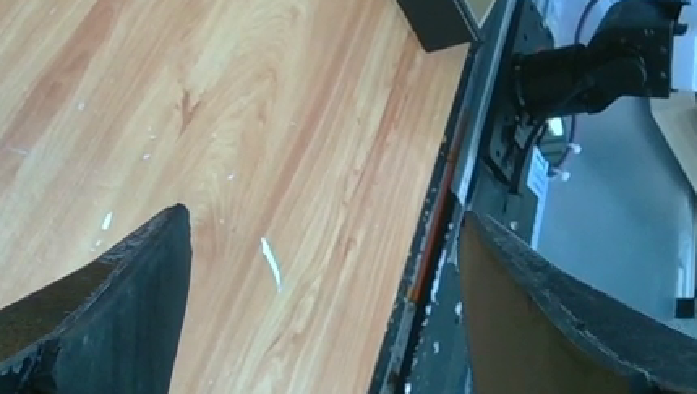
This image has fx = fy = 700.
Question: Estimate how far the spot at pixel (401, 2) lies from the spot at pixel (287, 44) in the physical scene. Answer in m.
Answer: about 0.132 m

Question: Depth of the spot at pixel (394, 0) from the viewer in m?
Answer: about 0.520 m

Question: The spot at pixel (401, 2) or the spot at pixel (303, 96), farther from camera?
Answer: the spot at pixel (401, 2)

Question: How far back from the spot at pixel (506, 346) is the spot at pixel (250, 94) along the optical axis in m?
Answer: about 0.288 m

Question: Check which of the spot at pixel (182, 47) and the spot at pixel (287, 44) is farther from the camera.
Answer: the spot at pixel (287, 44)

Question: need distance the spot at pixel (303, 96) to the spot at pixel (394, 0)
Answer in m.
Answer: about 0.137 m

